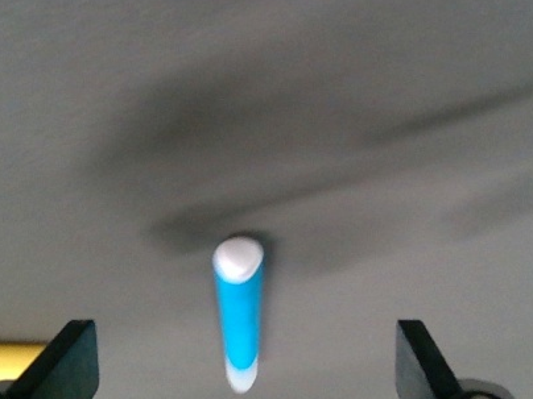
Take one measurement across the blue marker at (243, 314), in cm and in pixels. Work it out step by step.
True size ≈ 1.4 cm
Edges: (219, 314), (259, 314)
Apparent size = 259 − 219 = 40 px
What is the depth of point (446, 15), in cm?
10.1
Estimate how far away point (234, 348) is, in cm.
20.8
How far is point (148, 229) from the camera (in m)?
0.15
